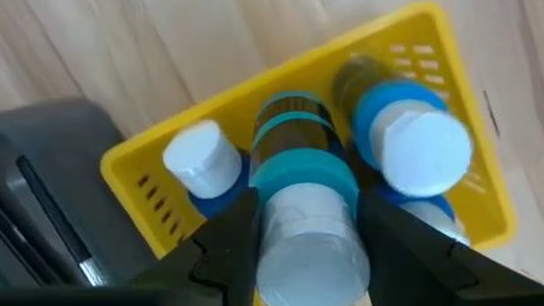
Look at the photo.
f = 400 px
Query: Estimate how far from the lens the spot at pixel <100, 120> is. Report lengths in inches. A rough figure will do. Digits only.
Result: 9
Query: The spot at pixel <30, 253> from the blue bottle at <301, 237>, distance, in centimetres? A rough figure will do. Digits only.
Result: 23
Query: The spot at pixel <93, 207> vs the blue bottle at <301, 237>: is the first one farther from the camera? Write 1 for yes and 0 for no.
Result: 1
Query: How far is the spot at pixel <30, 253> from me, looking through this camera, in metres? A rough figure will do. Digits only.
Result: 0.25
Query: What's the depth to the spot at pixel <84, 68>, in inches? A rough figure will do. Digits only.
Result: 9
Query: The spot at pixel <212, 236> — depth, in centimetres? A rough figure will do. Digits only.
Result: 8
